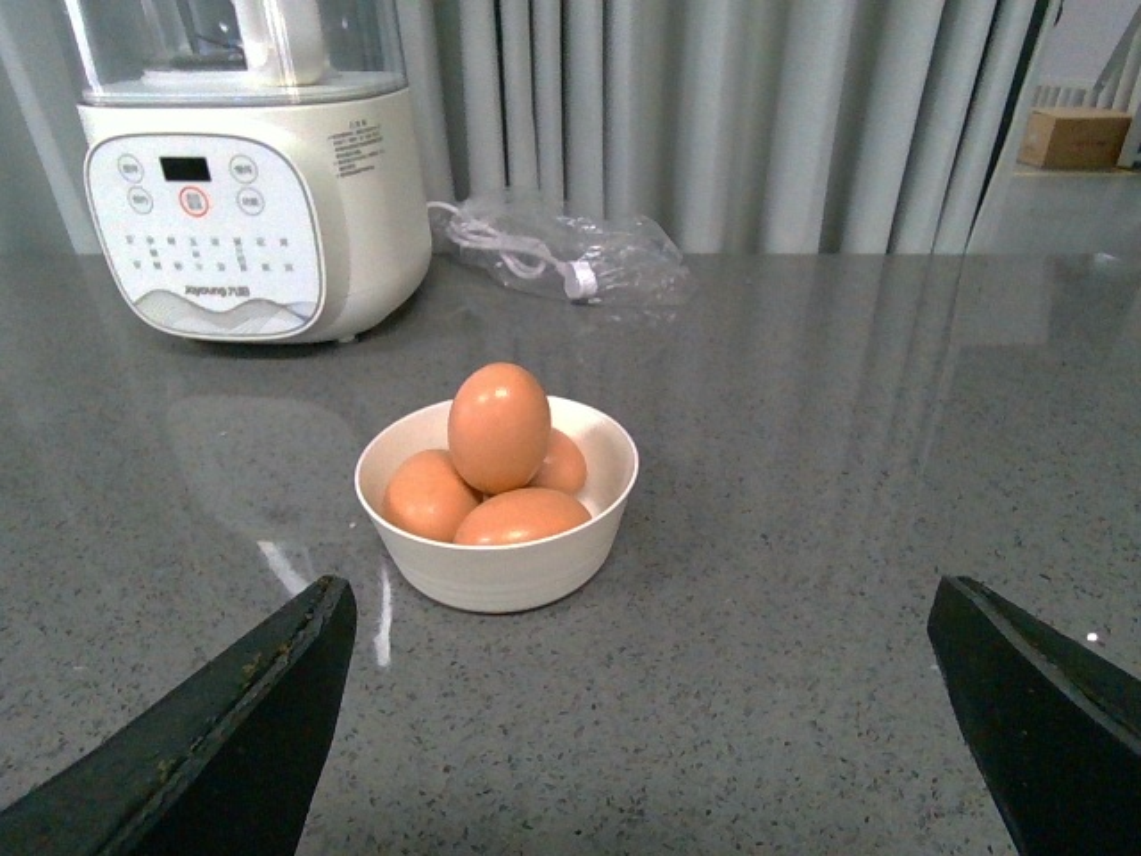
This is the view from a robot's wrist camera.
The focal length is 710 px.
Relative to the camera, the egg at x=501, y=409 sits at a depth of 278 mm.
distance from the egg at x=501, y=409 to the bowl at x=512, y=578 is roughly 65 mm
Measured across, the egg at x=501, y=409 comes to 41 mm.
